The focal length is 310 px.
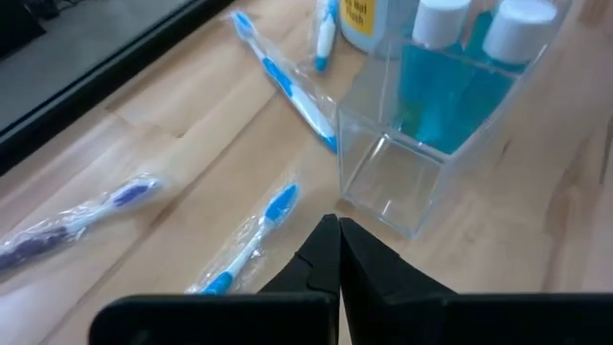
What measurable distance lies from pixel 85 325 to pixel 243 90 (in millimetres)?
187

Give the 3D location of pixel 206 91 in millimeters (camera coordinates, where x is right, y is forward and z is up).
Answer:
(-86, 258, 70)

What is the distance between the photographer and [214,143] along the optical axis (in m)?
0.226

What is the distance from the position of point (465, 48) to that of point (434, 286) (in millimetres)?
144

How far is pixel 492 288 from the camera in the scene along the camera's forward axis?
157 millimetres

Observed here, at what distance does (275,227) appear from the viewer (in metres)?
0.183

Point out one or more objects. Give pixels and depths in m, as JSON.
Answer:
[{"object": "holder", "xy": [412, 182], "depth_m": 0.195}]

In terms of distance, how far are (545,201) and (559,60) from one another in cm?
14.1

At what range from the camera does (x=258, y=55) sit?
10.78 inches

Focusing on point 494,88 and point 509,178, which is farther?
point 509,178

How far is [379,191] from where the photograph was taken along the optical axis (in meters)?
0.194

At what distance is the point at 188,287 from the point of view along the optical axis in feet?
0.558

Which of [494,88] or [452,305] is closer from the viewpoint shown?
[452,305]

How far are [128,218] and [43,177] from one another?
3.30 inches

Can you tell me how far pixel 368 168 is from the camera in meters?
0.204

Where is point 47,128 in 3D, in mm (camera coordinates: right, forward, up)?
(-205, 240, 36)

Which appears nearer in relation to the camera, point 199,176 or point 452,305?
point 452,305

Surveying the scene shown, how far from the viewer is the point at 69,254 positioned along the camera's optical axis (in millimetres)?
187
